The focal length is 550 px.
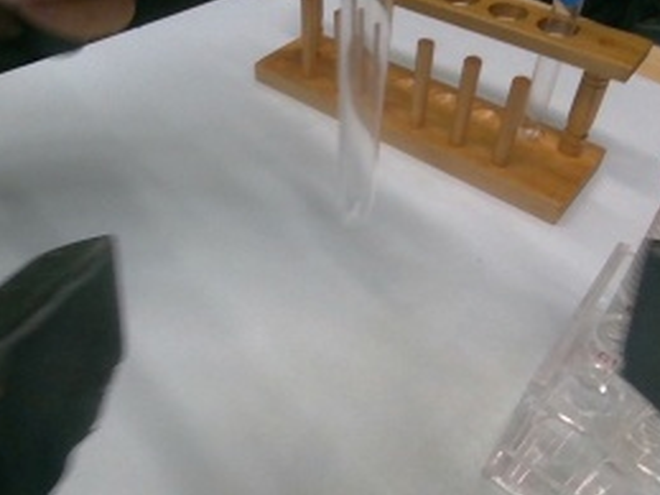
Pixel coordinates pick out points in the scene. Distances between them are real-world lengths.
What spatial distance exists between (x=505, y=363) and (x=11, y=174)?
1.030 ft

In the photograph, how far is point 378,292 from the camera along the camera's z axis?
11.27 inches

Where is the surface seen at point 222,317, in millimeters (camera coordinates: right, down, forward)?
(-53, 35, 275)

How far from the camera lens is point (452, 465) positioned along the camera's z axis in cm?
22.8

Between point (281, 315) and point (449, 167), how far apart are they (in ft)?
0.48

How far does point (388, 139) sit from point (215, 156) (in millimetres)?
114

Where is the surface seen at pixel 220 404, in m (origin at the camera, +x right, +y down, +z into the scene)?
(-0.049, 0.069, 0.245)

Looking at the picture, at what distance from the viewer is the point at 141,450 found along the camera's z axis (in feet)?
0.76

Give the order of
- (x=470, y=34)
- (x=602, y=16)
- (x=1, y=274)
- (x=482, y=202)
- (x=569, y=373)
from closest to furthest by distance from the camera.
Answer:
(x=569, y=373)
(x=1, y=274)
(x=482, y=202)
(x=470, y=34)
(x=602, y=16)

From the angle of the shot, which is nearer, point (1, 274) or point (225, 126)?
point (1, 274)

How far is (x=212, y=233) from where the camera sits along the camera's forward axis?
313 mm

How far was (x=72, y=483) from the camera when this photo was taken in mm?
221

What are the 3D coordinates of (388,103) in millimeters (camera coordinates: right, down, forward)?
(39, -97, 372)

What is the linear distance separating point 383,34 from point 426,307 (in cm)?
15.6

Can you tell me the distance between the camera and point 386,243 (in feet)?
1.01

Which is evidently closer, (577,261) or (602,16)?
(577,261)

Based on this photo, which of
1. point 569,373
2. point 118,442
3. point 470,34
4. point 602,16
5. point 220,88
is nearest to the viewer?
point 569,373

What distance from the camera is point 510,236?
31.4cm

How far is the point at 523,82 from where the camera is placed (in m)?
0.29

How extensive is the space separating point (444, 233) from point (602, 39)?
0.13 meters

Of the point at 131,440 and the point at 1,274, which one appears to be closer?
the point at 131,440

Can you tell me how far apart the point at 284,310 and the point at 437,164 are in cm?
14.2

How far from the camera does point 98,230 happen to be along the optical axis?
1.029 feet
